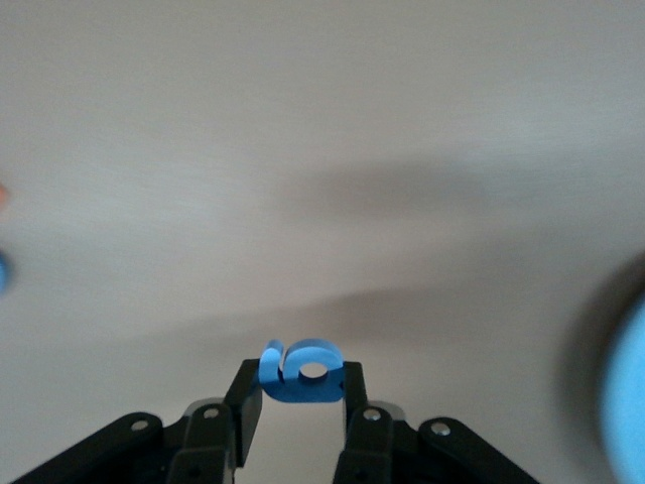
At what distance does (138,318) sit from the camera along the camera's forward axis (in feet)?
0.76

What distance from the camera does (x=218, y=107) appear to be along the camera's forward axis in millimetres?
216

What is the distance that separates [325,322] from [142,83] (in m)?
0.17

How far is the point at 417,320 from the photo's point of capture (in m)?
0.24

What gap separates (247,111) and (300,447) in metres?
0.21

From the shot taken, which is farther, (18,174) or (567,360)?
(567,360)

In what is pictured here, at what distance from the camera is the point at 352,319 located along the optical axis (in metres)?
0.24

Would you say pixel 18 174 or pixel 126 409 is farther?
pixel 126 409

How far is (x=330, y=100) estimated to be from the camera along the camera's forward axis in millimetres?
219

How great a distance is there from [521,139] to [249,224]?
0.17 metres

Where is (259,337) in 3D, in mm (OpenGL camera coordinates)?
(-40, -55, -236)

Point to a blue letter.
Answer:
(301, 369)

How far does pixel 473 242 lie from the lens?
0.23 m

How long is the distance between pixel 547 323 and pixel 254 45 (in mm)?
240

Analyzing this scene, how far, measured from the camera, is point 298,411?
24.3 centimetres

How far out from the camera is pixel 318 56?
21.6 cm

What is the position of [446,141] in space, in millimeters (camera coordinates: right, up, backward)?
(70, 61, -226)
